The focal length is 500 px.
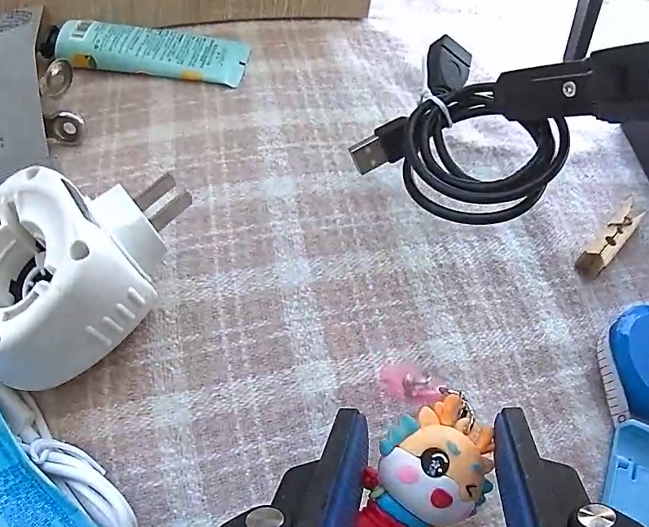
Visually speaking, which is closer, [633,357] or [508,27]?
[633,357]

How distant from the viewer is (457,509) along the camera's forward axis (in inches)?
3.95

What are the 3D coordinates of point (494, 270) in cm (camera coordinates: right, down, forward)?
(6.8, 0.3, 19.3)

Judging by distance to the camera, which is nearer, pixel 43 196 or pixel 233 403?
pixel 43 196

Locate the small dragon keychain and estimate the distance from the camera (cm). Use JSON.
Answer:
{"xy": [432, 489], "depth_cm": 10.1}

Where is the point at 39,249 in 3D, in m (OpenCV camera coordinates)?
(-0.090, -0.005, 0.139)

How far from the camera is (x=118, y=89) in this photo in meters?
0.222

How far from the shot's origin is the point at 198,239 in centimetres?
18.3

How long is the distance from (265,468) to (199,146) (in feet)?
0.438

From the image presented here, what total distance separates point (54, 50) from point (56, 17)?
2.6 cm

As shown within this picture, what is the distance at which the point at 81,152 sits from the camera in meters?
0.199

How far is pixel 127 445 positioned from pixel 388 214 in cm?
13.1

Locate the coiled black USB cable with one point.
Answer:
[481, 155]

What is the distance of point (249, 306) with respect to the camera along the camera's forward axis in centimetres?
17.2

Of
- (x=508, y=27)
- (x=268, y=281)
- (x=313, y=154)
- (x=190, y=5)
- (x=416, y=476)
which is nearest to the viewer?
(x=416, y=476)

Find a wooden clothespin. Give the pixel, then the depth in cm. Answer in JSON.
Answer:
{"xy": [611, 245], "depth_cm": 19.5}

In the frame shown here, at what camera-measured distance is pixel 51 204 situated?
0.124m

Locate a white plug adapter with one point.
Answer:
[41,278]

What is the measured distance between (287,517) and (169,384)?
0.087 m

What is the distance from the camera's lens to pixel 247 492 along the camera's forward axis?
0.455 feet

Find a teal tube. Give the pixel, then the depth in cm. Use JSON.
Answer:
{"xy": [155, 50], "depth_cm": 22.5}

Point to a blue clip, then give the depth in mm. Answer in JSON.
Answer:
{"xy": [644, 473], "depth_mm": 147}

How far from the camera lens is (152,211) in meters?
0.152
